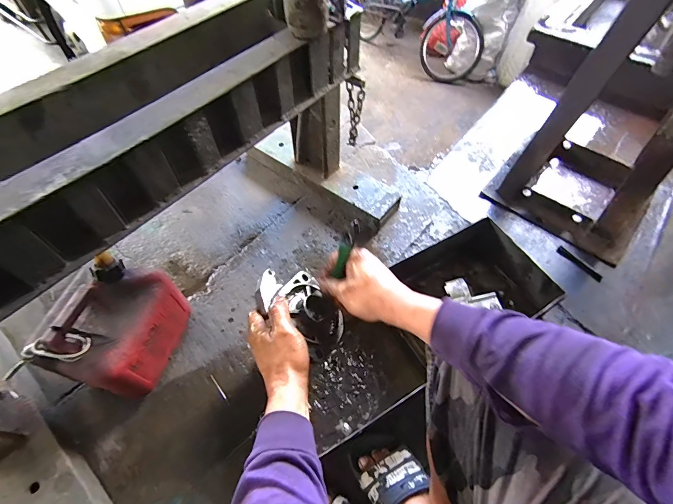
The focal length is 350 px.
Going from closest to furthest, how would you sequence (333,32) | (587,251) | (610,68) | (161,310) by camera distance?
(333,32), (161,310), (610,68), (587,251)

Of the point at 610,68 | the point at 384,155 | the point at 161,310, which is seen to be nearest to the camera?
the point at 161,310

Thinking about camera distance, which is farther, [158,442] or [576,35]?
[576,35]

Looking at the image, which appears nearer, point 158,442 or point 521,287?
point 158,442

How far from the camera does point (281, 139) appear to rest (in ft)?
3.921

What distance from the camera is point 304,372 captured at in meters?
0.420

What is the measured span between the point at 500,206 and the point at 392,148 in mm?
1518

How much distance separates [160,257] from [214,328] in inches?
11.46

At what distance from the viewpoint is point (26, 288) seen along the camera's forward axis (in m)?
0.472

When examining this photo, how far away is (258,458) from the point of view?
329 mm

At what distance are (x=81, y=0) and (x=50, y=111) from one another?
2.195 m

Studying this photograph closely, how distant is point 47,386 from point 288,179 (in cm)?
83.6

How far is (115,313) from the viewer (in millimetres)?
694

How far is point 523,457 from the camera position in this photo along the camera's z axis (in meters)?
0.371

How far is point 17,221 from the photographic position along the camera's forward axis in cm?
42.3

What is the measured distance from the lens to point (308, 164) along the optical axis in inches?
44.12

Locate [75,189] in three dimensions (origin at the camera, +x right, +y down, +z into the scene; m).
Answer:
(-0.339, -0.081, 0.451)

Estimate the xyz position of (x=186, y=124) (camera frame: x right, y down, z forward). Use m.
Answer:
(-0.229, -0.196, 0.533)

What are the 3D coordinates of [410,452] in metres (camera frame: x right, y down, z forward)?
(0.149, 0.401, 0.695)

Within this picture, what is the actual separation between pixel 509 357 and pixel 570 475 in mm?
150

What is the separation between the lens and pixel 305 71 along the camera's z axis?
0.678 metres

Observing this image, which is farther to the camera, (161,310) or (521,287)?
(521,287)

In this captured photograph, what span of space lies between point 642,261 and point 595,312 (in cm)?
26.0
